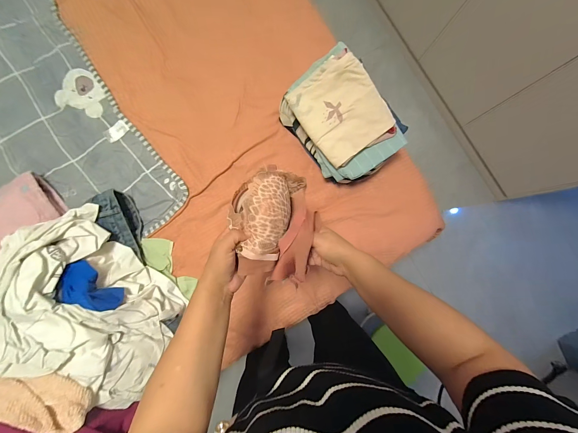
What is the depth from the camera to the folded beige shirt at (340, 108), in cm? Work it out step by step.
Edges: (314, 71), (368, 146)
True size across the line of sight ≈ 23.9 cm
Apparent size = sqrt((368 - 314)^2 + (146 - 71)^2) = 92 px
Focal length ≈ 250 px
Depth = focal length * true size / apparent size = 250 * 23.9 / 92 = 64.9 cm
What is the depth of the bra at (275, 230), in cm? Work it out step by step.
Edges: (272, 166), (272, 280)
True size across the line of sight ≈ 18.9 cm
Apparent size = 280 - 166 = 114 px
Depth = focal length * true size / apparent size = 250 * 18.9 / 114 = 41.4 cm
